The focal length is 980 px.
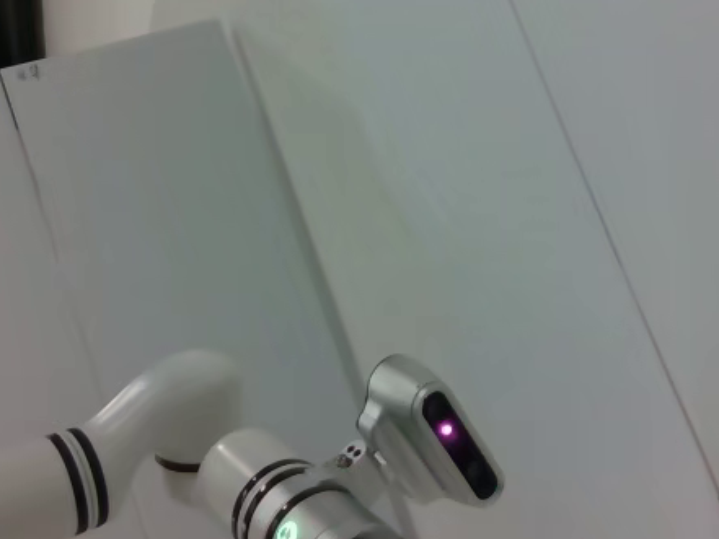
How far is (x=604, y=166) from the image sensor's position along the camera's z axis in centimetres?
74.8

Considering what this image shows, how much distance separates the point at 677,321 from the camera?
28.36 inches

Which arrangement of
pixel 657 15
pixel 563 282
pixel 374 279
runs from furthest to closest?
pixel 374 279, pixel 563 282, pixel 657 15

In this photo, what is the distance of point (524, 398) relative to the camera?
99.1 centimetres

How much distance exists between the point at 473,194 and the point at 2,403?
867 mm

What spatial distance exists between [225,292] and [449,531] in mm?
507

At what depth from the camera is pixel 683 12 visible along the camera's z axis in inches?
24.13

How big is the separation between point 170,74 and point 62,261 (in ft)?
1.113

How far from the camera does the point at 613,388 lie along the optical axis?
0.834 metres

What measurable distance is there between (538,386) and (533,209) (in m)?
0.190

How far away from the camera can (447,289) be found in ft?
3.565

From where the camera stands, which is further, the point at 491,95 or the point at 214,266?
the point at 214,266

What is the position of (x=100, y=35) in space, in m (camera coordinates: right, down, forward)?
(-0.684, -0.621, 2.613)

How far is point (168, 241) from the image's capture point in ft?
5.056

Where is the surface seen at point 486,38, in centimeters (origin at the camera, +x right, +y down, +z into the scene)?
(11.0, -20.1, 84.9)

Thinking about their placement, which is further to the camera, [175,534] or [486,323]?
[175,534]

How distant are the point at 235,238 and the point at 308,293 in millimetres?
145

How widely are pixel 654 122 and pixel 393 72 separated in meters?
0.425

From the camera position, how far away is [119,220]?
153.7cm

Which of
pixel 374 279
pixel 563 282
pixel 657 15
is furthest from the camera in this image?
pixel 374 279

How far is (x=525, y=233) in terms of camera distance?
890mm

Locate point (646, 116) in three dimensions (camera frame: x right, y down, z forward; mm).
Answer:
(199, -106, 680)

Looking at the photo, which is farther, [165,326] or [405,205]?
[165,326]
